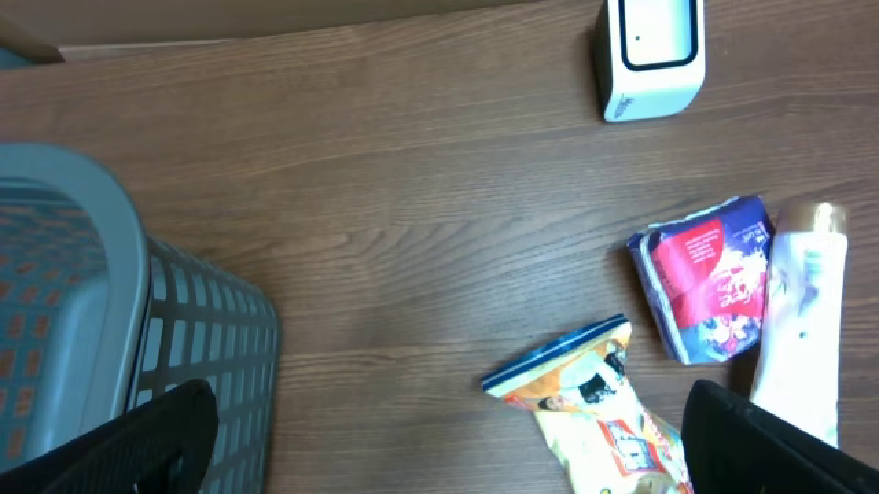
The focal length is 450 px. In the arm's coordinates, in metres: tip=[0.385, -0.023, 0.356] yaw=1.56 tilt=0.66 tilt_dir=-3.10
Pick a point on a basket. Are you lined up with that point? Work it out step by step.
Basket: pixel (129, 320)
Where the gripper would land if it went straight down: (456, 355)
Error right in the picture ≈ -0.143 m
Error up in the picture ≈ 0.021 m
Picture right, in the arm's axes = (cos(yaw), sin(yaw)) = (cos(1.56), sin(1.56)) = (0.011, 1.000)
Picture up, in the arm's axes = (-sin(yaw), cos(yaw)) = (-1.000, 0.011)
Move = error right · picture right + error up · picture up = -0.143 · (0.011, 1.000) + 0.021 · (-1.000, 0.011) = (-0.023, -0.143) m
New position = tip + move = (0.385, -0.023) + (-0.023, -0.143) = (0.362, -0.166) m
Length of the move = √((-0.023)² + (-0.143)²) = 0.145 m
Lined up (within 0.02 m)? 0.145 ≥ 0.02, so no
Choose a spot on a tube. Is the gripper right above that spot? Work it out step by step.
Tube: pixel (794, 391)
Where the gripper would land if it went straight down: (456, 355)
Error right in the picture ≈ 0.273 m
Error up in the picture ≈ -0.025 m
Picture right, in the arm's axes = (cos(yaw), sin(yaw)) = (cos(1.56), sin(1.56)) = (0.011, 1.000)
Picture up, in the arm's axes = (-sin(yaw), cos(yaw)) = (-1.000, 0.011)
Move = error right · picture right + error up · picture up = 0.273 · (0.011, 1.000) + (-0.025) · (-1.000, 0.011) = (0.028, 0.273) m
New position = tip + move = (0.385, -0.023) + (0.028, 0.273) = (0.413, 0.250) m
Length of the move = √(0.028² + 0.273²) = 0.274 m
Lined up (within 0.02 m)? 0.274 ≥ 0.02, so no
